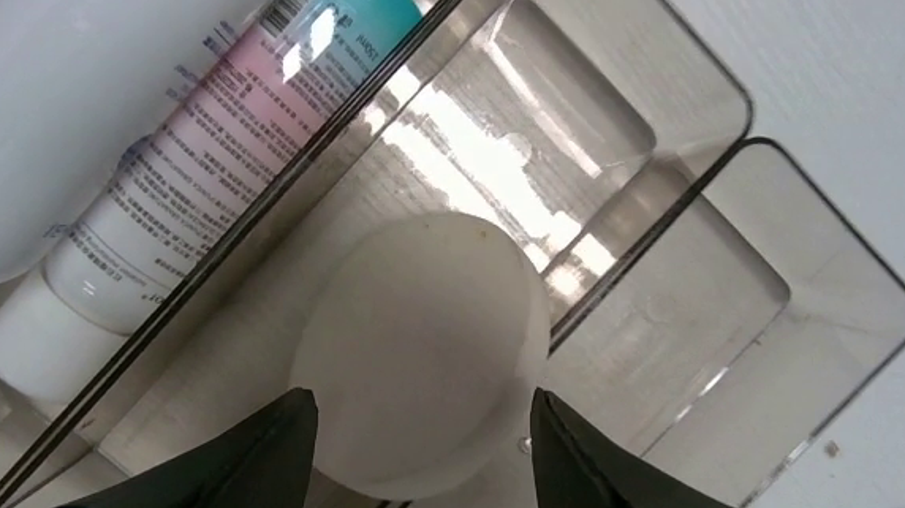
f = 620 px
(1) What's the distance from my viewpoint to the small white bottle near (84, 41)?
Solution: 134 mm.
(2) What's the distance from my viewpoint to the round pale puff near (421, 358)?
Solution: 169 mm.
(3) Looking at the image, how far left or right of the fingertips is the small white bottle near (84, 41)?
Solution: Left 74 mm.
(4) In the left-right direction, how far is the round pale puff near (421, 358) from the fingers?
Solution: Left 1 mm.
